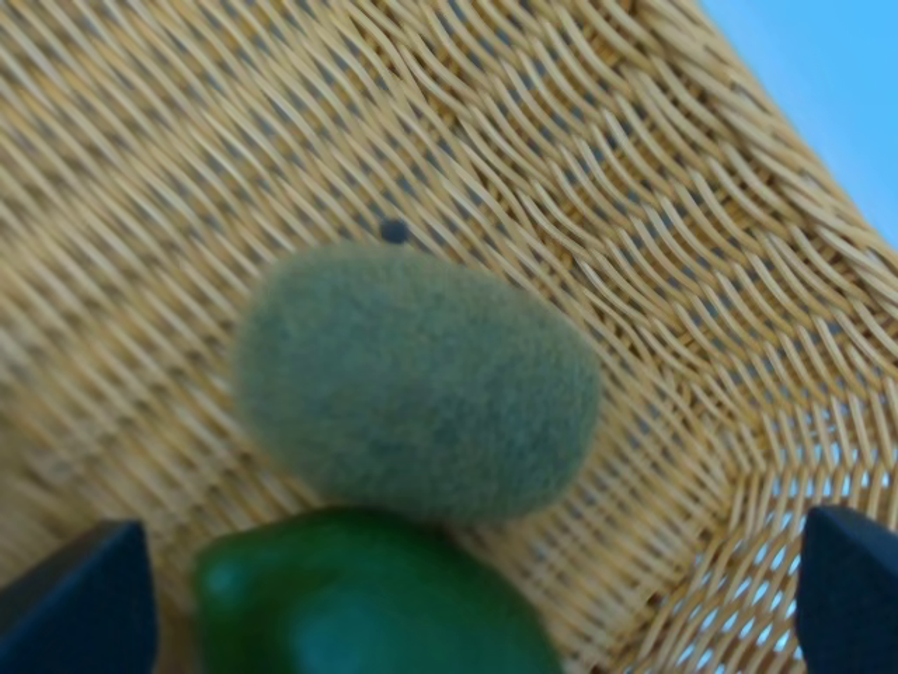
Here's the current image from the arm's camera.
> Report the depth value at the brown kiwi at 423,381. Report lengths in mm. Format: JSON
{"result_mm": 156}
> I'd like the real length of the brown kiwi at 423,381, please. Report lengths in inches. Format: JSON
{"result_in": 2.8}
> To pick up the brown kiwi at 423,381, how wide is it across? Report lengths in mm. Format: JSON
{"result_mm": 51}
